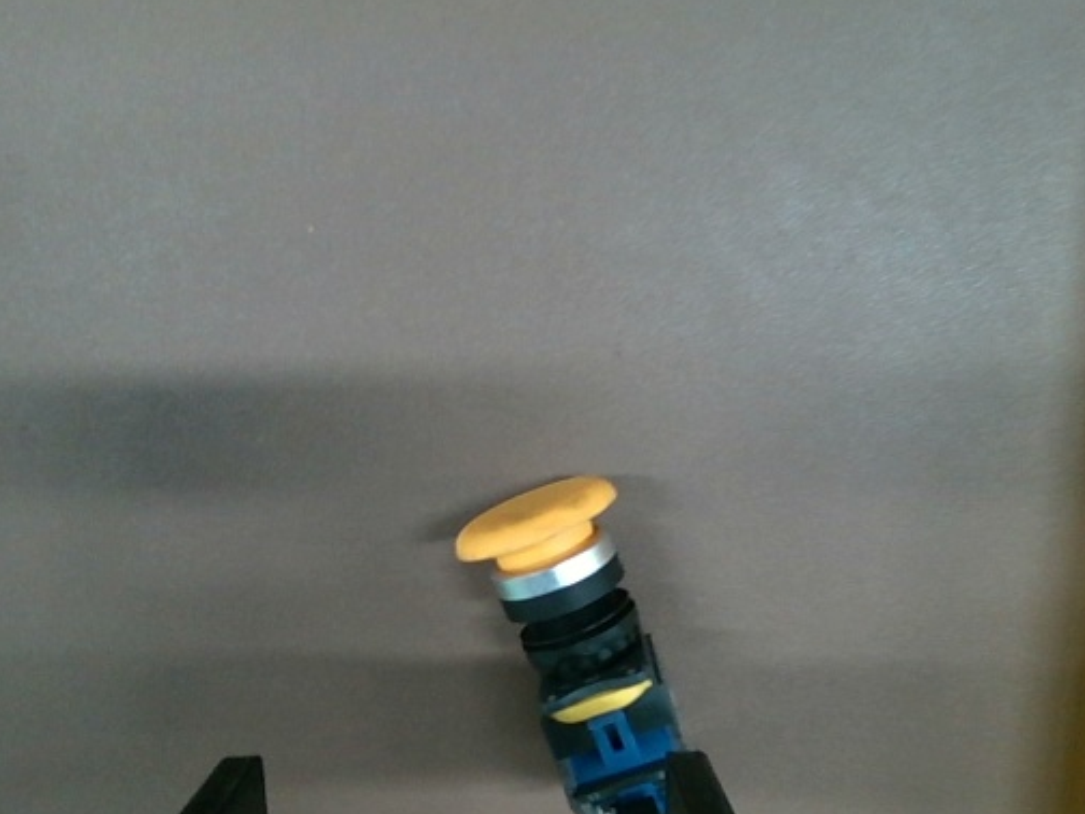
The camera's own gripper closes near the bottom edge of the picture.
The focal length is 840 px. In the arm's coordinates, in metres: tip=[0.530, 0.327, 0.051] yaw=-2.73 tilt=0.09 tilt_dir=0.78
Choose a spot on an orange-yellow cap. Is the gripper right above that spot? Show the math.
Orange-yellow cap: pixel (537, 524)
Going straight down, the gripper lands at: (493, 673)
Gap right in the picture ≈ 0.013 m
Gap up in the picture ≈ 0.045 m
Picture right, in the arm's axes = (cos(yaw), sin(yaw)) = (cos(-2.73), sin(-2.73)) = (-0.916, -0.400)
Picture up, in the arm's axes = (-sin(yaw), cos(yaw)) = (0.400, -0.916)
Move = gap right × picture right + gap up × picture up = 0.013 × (-0.916, -0.400) + 0.045 × (0.400, -0.916) = (0.006, -0.046) m
Goal = tip + move = (0.530, 0.327) + (0.006, -0.046) = (0.536, 0.281) m
Length of the move = √(0.006² + (-0.046)²) = 0.046 m
Lined up (within 0.02 m)? 0.046 ≥ 0.02, so no
